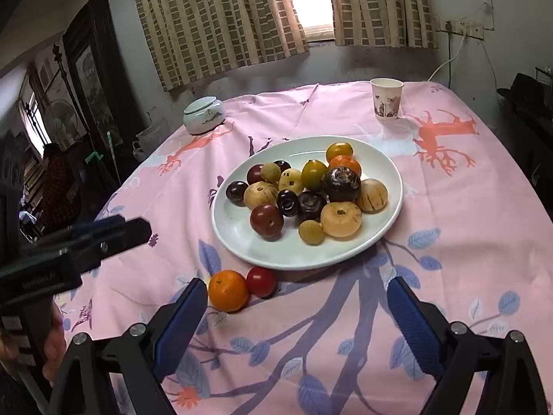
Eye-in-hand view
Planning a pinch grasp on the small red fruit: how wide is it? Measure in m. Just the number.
0.032
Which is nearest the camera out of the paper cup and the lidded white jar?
paper cup
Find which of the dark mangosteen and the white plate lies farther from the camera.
white plate
